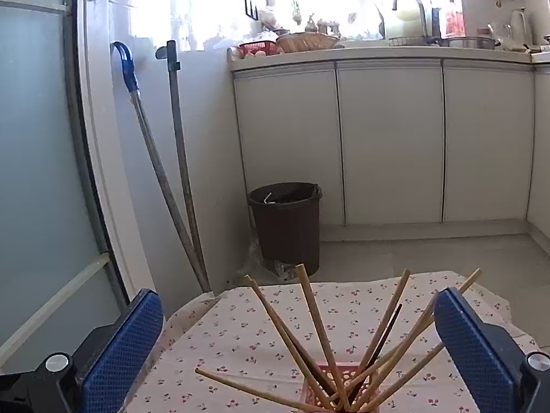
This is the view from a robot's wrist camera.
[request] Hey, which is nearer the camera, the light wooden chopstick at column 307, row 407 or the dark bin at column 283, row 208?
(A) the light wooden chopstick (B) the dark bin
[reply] A
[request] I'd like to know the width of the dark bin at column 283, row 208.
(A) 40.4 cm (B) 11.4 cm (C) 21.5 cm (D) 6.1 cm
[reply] C
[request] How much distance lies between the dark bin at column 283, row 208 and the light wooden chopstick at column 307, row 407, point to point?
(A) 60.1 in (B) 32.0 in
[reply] B
